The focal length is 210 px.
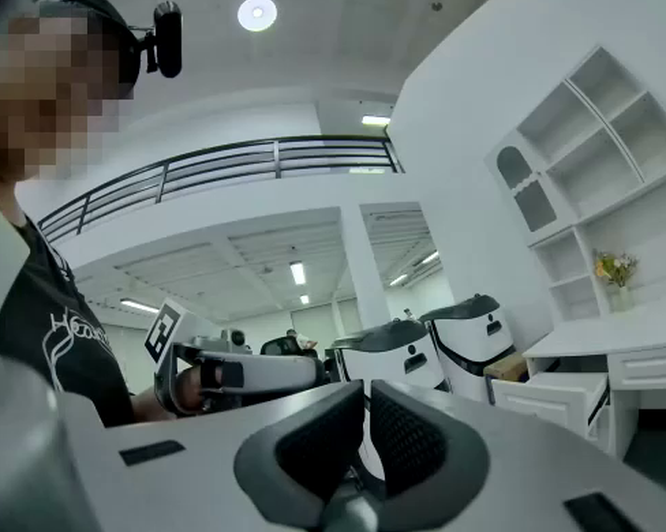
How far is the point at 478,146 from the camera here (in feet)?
4.49

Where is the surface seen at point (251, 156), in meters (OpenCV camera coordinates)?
(-1.121, -1.473, 2.585)

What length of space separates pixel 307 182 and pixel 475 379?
2384 millimetres

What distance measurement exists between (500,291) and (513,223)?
0.59 m

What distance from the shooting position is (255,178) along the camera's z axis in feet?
8.20

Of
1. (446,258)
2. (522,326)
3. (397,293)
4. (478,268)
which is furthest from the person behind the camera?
(397,293)

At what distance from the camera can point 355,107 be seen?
3.36m

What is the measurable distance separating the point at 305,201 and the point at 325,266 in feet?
7.03

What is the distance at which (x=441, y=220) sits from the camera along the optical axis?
207.0cm

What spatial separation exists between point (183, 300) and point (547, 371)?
5.71m

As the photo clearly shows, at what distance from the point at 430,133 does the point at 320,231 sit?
195.9cm

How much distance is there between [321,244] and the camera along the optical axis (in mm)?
3406

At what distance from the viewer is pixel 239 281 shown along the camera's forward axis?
3.95 metres

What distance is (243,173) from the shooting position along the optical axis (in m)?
2.48

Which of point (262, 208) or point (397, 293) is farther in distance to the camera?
point (397, 293)

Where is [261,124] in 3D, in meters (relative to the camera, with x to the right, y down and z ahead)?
(-1.176, -2.204, 2.888)

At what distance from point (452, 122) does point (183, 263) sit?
399.8 centimetres

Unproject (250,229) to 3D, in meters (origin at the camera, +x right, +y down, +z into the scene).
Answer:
(-0.931, -0.407, 2.279)

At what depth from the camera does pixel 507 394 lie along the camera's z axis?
543mm

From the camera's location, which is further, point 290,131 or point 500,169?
point 290,131

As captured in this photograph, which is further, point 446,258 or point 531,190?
point 446,258

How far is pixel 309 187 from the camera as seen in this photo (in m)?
2.23

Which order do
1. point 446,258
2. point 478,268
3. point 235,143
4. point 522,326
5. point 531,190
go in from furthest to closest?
point 235,143
point 446,258
point 478,268
point 522,326
point 531,190
